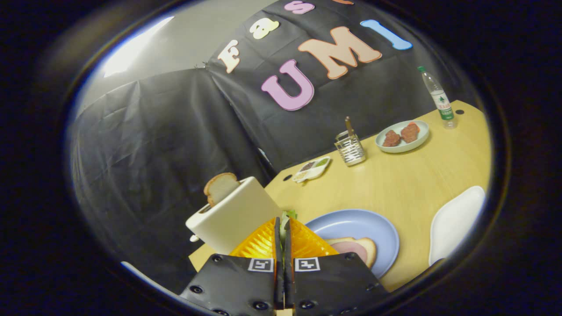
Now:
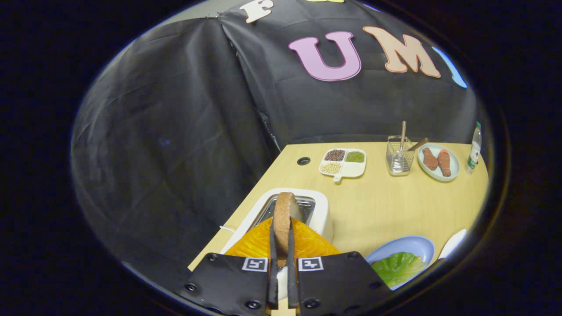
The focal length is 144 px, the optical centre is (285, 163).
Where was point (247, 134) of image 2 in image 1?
[248, 165]
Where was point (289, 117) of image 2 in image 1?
[280, 147]
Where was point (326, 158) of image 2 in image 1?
[300, 170]
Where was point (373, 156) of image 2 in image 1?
[340, 157]
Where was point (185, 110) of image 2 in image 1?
[198, 150]
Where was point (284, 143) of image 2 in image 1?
[279, 170]
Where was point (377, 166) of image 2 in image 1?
[338, 164]
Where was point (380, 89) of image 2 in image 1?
[337, 100]
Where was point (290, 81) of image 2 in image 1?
[271, 119]
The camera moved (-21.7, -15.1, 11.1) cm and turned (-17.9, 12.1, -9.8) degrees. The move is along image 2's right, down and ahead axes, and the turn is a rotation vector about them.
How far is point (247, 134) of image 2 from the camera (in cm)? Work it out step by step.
Same point in image 1: (248, 165)
Lens distortion: small
Without the rotation = (248, 165) rotated by (17.9, -12.1, 9.8) degrees = (214, 107)
Disparity in x = 214 − 247 = -33 px
Pixels from centre = 214 − 285 = -71 px
Depth = (focal length × move right − pixels from centre × move ahead) ÷ disparity = (144 × (-21.7) − (-71) × 11.1) ÷ (-33) = (-3124.8 − (-788.1)) ÷ (-33) = -2336.7 ÷ (-33) = 70.8 cm
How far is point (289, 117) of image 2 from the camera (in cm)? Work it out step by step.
Same point in image 1: (280, 147)
Lens distortion: too large to triangulate
Depth by eye ≈ 80.2 cm
